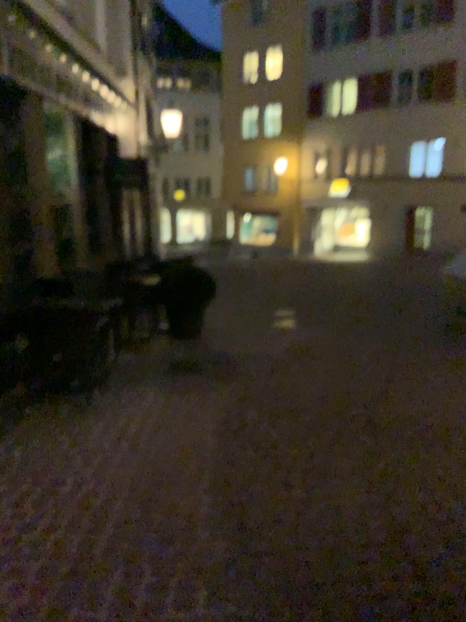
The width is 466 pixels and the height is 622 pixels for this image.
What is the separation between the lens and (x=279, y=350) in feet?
15.1

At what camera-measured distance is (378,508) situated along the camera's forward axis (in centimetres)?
238

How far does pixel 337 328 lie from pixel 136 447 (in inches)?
96.4

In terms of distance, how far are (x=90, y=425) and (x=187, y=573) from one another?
1838mm

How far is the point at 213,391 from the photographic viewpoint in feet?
13.0

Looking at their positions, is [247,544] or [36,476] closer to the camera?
[247,544]

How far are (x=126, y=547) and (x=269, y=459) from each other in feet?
3.36

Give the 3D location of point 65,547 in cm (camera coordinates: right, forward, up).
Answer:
(-70, 219, -101)

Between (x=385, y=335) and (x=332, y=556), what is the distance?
9.33 feet

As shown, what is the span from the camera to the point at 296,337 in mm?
4852

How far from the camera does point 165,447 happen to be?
128 inches

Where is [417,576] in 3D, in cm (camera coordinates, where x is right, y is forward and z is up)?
(70, 199, -103)

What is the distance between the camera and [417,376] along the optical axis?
12.2ft

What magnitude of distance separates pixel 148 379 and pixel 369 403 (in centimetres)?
177

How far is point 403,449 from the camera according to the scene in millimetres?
2742

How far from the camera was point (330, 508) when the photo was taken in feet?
8.00

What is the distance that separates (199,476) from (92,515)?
23.9 inches

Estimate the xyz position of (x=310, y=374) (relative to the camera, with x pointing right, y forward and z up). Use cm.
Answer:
(60, 403, -54)

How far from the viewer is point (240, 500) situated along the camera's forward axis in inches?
99.5
